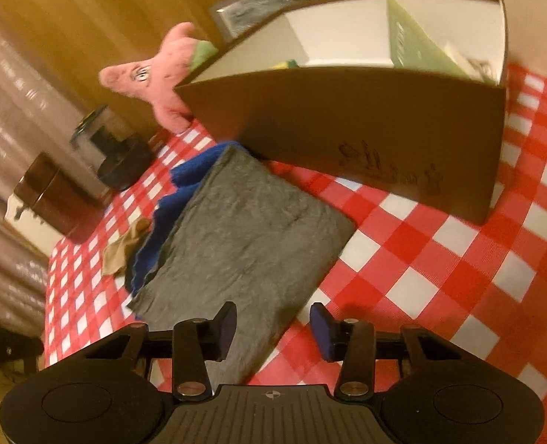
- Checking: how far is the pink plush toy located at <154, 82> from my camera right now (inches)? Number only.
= 17.1
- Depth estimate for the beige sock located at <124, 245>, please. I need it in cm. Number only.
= 33.5
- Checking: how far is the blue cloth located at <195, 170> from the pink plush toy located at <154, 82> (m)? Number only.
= 0.290
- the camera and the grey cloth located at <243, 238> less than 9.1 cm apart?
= nope
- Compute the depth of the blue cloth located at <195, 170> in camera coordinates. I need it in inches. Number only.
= 11.3
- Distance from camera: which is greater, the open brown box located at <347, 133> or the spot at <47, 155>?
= spot at <47, 155>
